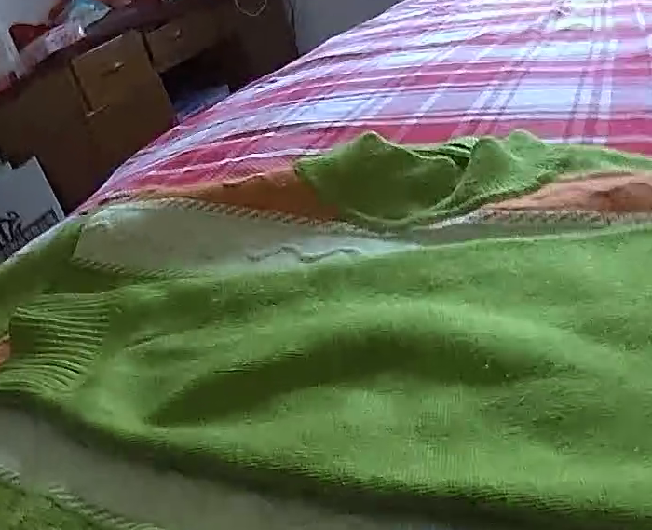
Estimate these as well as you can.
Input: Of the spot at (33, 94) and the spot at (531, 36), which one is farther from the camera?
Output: the spot at (33, 94)
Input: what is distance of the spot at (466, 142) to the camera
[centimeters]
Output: 30.0 centimeters
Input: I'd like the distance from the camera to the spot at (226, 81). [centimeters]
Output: 216.9 centimeters
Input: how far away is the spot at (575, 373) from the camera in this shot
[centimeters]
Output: 13.6 centimeters
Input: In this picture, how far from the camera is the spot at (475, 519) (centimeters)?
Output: 11.5 centimeters
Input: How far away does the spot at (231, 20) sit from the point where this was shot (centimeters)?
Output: 200.5 centimeters
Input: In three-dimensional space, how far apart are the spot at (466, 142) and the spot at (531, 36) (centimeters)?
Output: 36.2 centimeters
